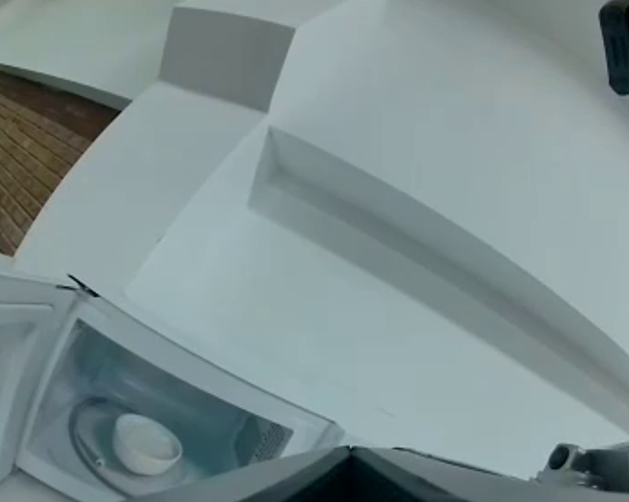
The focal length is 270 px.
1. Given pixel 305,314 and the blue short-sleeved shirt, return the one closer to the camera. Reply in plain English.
I can't answer that: there isn't a blue short-sleeved shirt in the photo.
